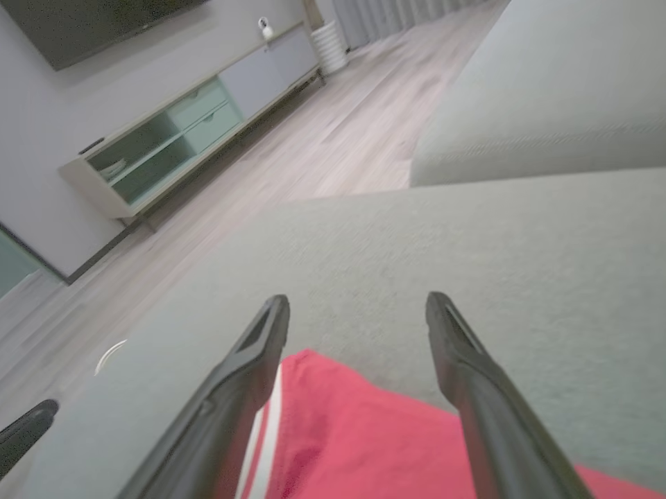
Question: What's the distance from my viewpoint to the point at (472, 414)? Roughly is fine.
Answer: 7 cm

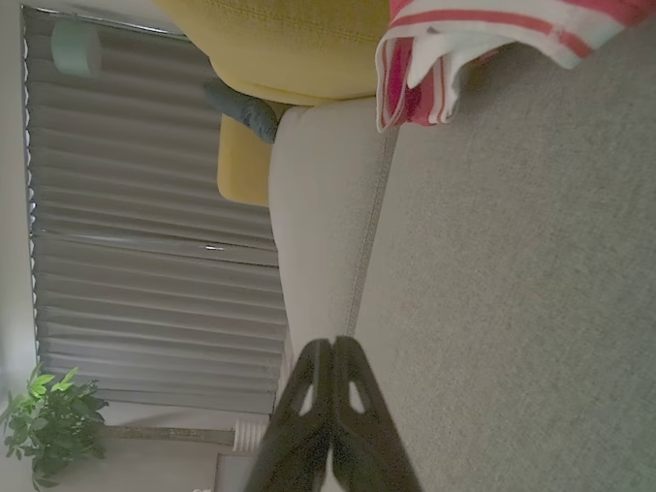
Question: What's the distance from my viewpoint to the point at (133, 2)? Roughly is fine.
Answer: 255 cm

